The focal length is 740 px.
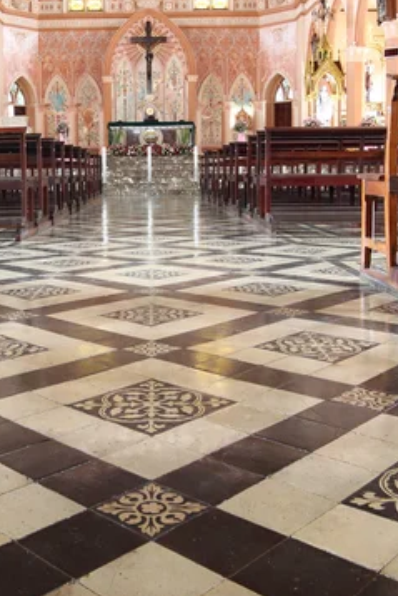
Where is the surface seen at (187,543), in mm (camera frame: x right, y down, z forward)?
(-27, 524, 1635)

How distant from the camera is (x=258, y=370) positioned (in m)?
2.90

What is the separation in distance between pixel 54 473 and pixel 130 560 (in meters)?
0.47

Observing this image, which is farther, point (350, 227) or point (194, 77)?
point (194, 77)

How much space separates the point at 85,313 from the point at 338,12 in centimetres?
1869

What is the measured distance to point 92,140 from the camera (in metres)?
25.3

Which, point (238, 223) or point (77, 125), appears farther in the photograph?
point (77, 125)

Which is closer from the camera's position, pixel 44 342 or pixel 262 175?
pixel 44 342

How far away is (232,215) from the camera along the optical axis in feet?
33.9

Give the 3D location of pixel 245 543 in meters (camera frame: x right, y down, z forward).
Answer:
(0.10, 0.52, 1.64)

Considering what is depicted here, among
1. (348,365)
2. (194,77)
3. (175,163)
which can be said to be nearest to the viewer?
(348,365)

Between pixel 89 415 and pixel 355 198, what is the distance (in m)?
9.53

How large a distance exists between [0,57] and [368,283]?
71.1 feet

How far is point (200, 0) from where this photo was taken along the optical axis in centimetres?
2510

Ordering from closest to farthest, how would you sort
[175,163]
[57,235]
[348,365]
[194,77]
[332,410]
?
[332,410]
[348,365]
[57,235]
[175,163]
[194,77]

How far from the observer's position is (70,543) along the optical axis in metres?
1.63

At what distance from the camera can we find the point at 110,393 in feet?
8.58

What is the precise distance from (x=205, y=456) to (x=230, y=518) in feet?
1.14

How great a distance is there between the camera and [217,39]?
25.0 meters

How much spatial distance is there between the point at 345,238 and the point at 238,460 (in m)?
5.64

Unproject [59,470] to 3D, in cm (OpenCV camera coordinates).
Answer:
(-37, 46, 199)

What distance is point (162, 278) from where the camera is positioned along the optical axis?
5010mm

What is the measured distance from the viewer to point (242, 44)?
25162 millimetres
